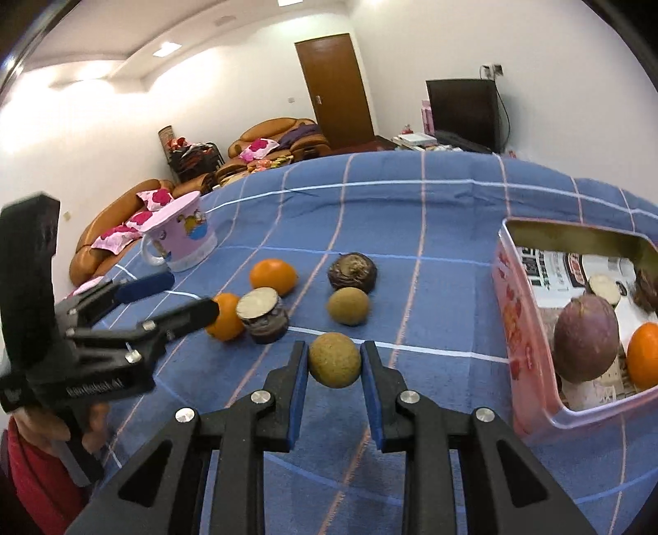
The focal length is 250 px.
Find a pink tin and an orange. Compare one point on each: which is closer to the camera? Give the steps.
Pink tin: pixel (513, 284), depth ≈ 12.8 cm
Orange: pixel (275, 273), depth ≈ 20.8 cm
Compare the depths: 12.8 < 20.8
Closer: pink tin
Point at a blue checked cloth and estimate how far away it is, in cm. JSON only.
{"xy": [426, 214], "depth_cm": 23.3}
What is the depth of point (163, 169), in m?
3.333
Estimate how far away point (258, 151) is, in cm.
292.9
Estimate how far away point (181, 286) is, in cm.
27.3
